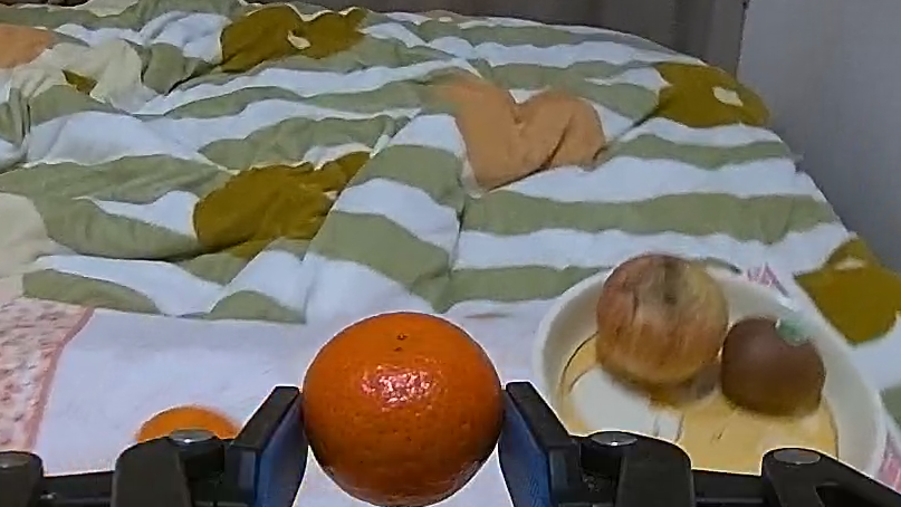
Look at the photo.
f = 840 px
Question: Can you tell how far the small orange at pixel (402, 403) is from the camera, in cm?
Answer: About 13.7 centimetres

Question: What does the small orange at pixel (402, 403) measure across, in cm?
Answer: About 3.5 centimetres

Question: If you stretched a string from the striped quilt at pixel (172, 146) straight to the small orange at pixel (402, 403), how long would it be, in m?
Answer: About 0.881 metres

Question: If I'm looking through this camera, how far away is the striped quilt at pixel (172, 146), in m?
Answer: About 0.965 metres

